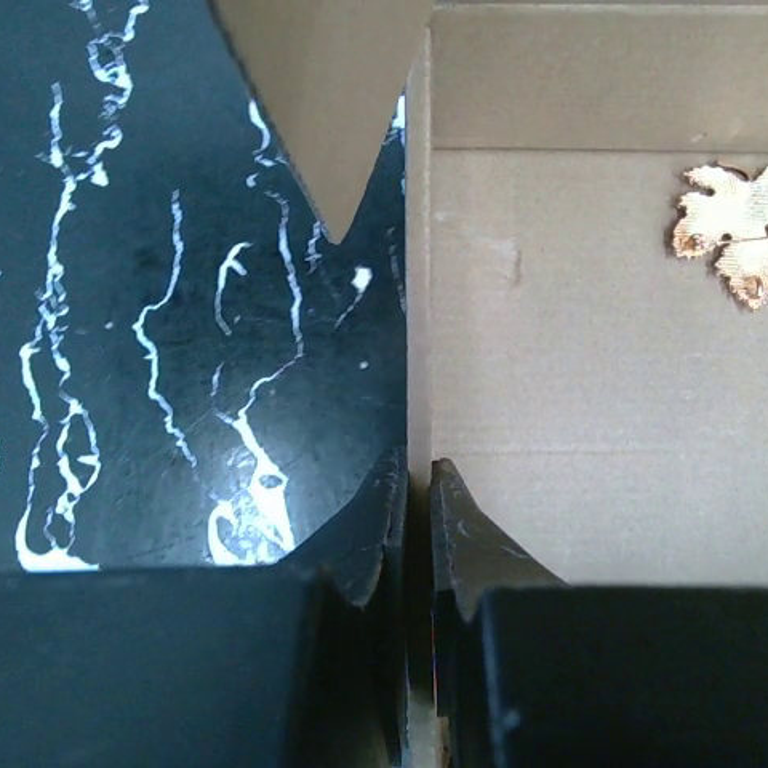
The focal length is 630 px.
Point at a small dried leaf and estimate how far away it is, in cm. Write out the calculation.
Position in the image: (741, 216)
Endpoints: (745, 175), (752, 310)
Apparent span = √((752 - 745)² + (310 - 175)²) = 135 px
True span ≈ 4.0 cm
Depth = focal length × true span / apparent span = 630 × 4.0 / 135 = 18.7 cm
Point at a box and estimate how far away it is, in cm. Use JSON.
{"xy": [656, 432], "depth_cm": 18.6}
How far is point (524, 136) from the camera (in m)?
0.18
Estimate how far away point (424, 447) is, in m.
0.13
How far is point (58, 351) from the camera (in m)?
0.18
